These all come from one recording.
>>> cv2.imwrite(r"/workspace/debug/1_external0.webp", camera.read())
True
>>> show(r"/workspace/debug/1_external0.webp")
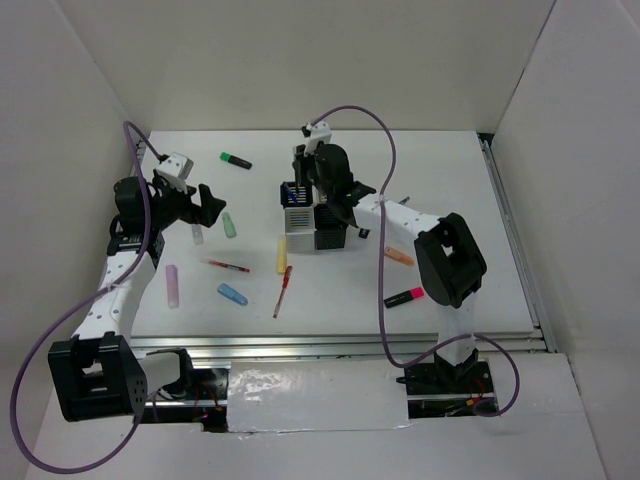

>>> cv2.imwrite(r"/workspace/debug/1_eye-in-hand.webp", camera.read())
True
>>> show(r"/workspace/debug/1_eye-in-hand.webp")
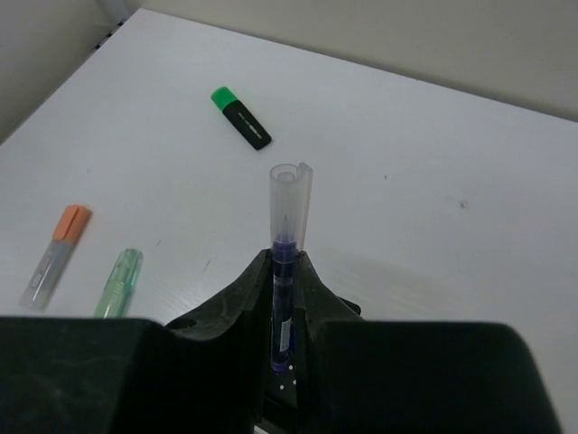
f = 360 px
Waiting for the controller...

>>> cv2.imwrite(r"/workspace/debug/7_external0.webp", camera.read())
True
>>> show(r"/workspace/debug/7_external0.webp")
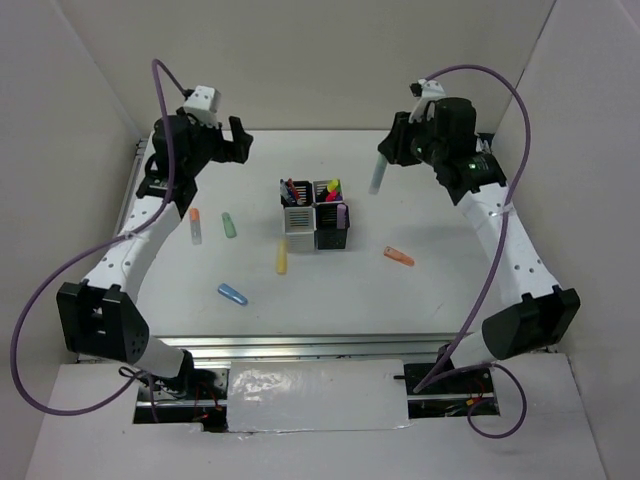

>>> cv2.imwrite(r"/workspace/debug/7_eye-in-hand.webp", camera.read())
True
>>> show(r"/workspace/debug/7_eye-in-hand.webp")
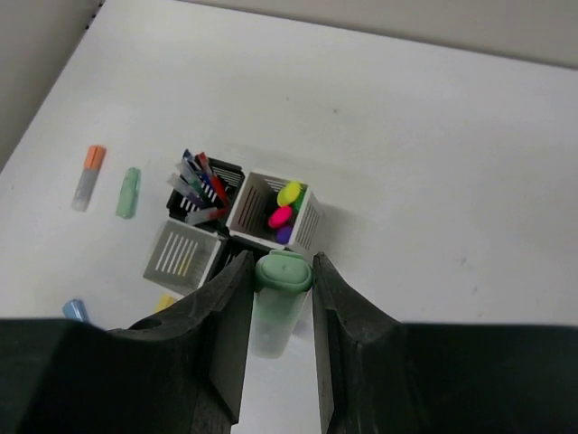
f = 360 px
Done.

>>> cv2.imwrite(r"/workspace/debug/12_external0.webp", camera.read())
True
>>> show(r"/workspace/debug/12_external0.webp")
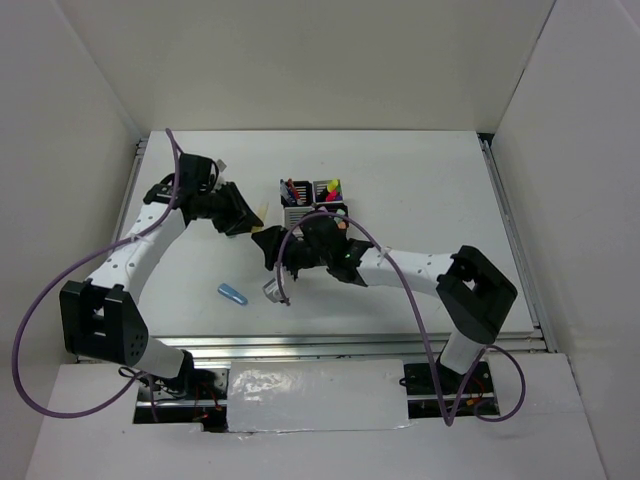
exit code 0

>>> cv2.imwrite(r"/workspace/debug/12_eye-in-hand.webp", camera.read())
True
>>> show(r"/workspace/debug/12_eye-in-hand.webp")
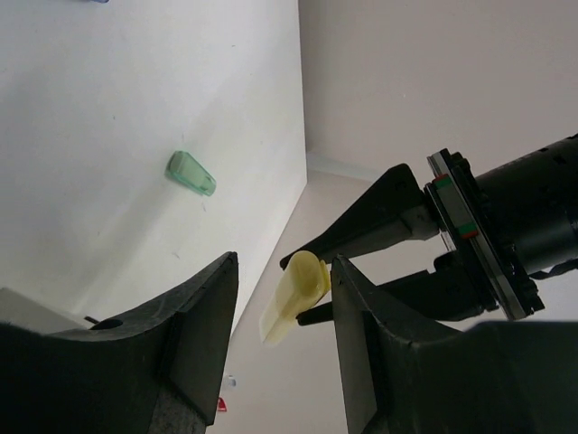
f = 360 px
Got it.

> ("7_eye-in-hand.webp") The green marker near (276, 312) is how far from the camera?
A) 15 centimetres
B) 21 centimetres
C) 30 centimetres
A
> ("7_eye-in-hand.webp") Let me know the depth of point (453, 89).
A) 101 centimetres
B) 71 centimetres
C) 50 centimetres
C
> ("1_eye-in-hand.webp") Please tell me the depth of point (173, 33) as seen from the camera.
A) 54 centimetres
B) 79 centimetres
A
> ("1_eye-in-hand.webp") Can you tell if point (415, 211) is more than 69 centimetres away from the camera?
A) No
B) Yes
A
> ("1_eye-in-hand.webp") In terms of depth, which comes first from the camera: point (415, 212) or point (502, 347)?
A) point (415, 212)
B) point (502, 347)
B
